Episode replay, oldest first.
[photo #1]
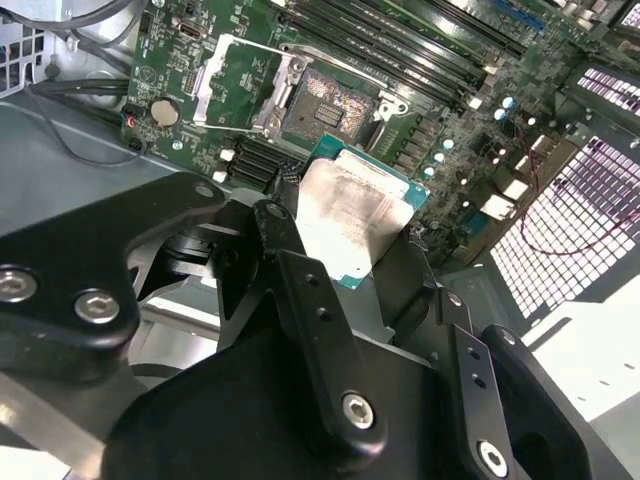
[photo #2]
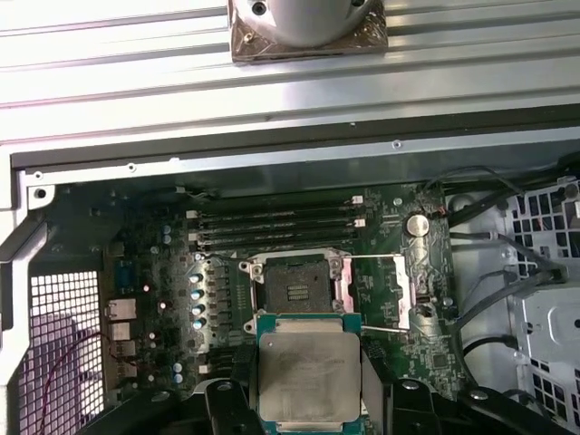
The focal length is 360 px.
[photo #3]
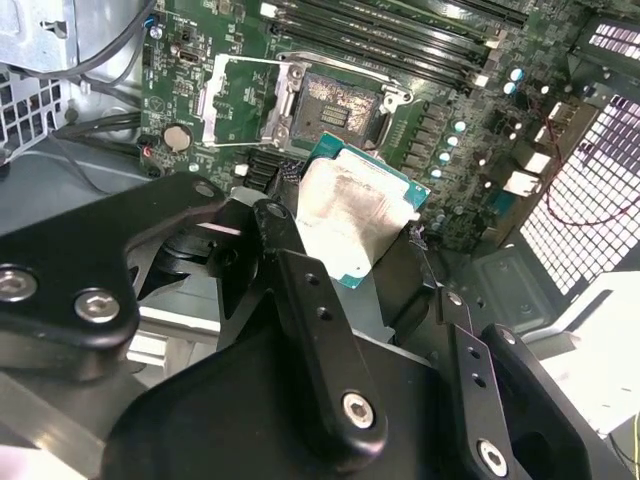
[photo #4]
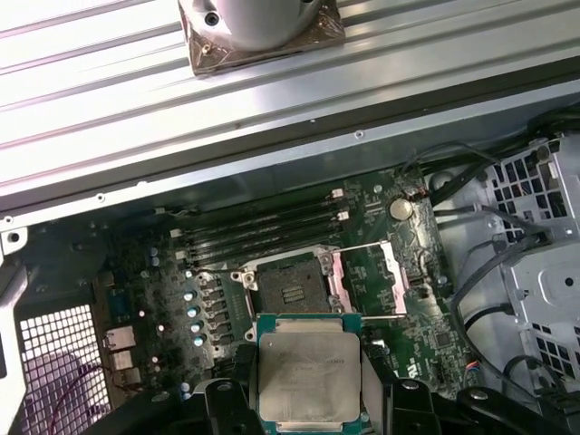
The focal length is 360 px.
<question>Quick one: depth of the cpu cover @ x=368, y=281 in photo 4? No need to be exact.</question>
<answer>327 millimetres</answer>
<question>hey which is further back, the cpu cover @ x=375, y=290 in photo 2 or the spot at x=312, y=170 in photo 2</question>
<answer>the cpu cover @ x=375, y=290 in photo 2</answer>
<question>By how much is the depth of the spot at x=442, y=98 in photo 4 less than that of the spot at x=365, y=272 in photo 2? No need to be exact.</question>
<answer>142 millimetres</answer>
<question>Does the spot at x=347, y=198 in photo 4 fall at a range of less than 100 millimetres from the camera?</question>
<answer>no</answer>
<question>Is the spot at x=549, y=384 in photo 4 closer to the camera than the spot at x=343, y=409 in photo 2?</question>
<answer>no</answer>
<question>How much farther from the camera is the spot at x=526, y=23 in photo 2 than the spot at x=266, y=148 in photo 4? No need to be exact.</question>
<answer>176 millimetres</answer>
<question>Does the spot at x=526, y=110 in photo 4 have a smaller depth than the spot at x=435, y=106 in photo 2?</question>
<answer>yes</answer>
